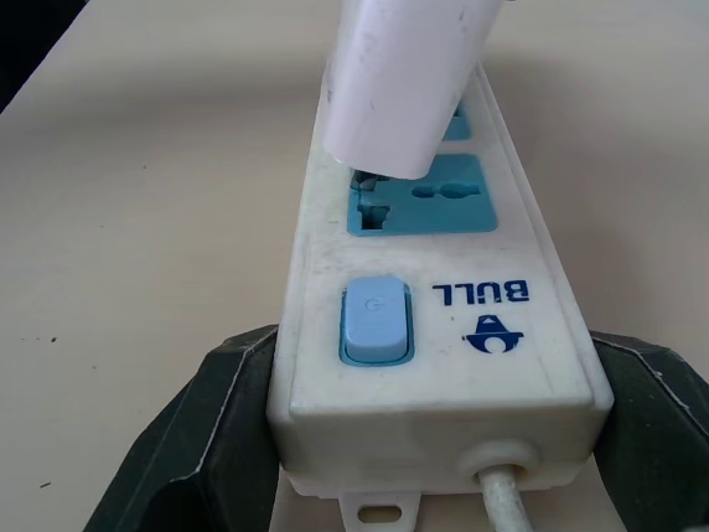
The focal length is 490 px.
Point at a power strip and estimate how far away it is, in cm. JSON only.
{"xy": [436, 359], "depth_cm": 8.1}
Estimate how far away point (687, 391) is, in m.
0.068
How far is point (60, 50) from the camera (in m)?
0.258
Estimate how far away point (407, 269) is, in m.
0.097
